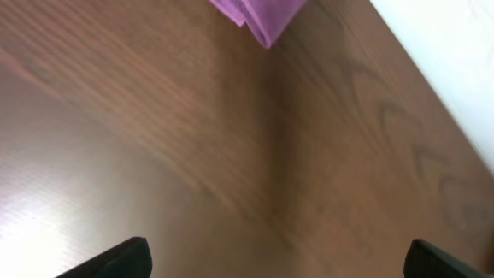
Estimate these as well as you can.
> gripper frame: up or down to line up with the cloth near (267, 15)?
Move up.
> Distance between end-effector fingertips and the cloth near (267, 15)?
Distance is 0.279 m.
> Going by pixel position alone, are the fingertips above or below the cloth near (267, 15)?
The fingertips appear below the cloth near (267, 15) in the picture.
